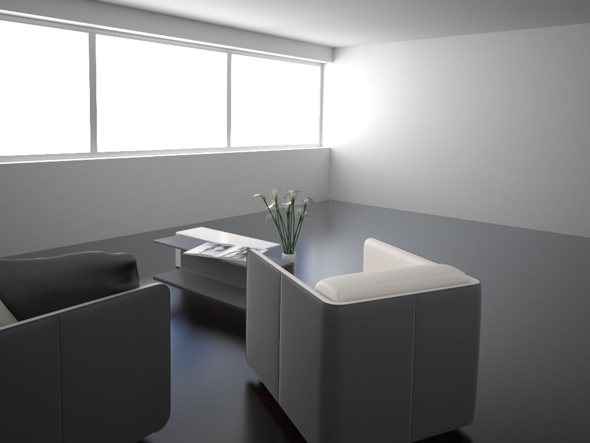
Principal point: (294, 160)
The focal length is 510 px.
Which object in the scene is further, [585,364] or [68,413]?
[585,364]

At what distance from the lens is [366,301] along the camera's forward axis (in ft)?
6.15

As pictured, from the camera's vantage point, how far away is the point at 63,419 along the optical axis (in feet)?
5.72

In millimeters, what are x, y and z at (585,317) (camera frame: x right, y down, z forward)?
(2002, 1082, 3501)

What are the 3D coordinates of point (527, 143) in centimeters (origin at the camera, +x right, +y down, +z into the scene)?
(293, -21, 639)

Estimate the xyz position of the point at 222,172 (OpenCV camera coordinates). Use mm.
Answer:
(-952, 153, 6681)

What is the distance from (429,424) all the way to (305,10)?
4368 mm

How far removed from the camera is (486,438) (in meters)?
2.14

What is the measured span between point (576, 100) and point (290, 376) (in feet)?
17.6

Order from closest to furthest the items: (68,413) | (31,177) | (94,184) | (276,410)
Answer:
(68,413), (276,410), (31,177), (94,184)

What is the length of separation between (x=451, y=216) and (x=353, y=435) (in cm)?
557

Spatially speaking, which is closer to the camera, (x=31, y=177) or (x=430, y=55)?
(x=31, y=177)

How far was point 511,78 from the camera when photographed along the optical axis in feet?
21.2

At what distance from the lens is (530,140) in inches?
250

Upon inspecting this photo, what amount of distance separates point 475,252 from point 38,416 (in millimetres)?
4451

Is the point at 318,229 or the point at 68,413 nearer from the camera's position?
the point at 68,413

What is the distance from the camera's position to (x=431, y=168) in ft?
23.8

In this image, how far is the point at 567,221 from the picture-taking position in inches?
241

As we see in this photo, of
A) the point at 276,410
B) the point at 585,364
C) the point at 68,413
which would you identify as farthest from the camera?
the point at 585,364

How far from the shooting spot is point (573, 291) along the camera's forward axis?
13.3 ft

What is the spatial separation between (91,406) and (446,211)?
19.8 feet

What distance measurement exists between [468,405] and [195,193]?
4714mm

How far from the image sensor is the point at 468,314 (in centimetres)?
208
